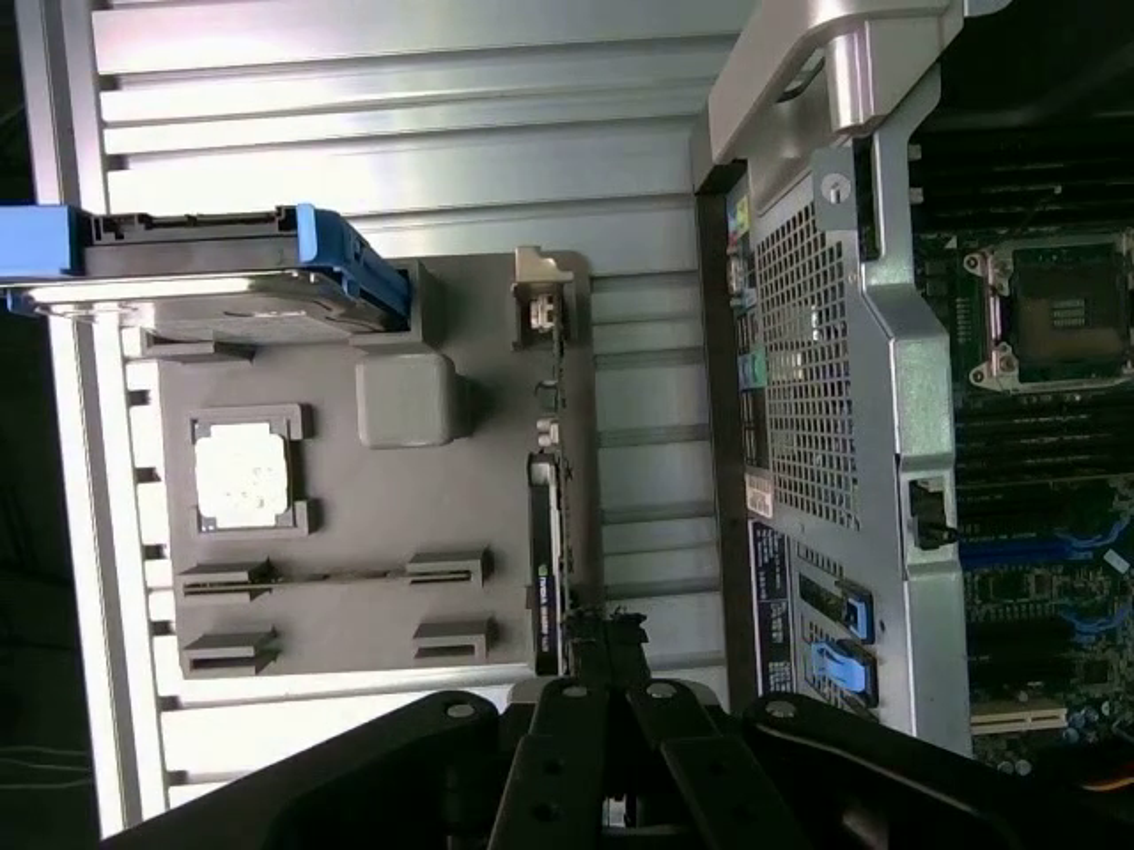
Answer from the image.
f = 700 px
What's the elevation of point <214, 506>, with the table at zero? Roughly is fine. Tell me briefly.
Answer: It's 2 cm up.
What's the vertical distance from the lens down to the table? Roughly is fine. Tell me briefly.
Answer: It's 36 cm up.
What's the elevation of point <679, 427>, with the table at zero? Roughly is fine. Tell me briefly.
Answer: Its height is 0 cm.
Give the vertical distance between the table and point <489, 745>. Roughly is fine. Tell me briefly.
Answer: Its height is 26 cm.
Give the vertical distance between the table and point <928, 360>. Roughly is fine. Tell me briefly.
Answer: It's 17 cm up.
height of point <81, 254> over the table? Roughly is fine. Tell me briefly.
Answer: Its height is 16 cm.
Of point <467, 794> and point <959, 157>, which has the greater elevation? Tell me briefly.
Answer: It's point <467, 794>.
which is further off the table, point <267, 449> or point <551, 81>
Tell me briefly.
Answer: Point <267, 449> is higher.
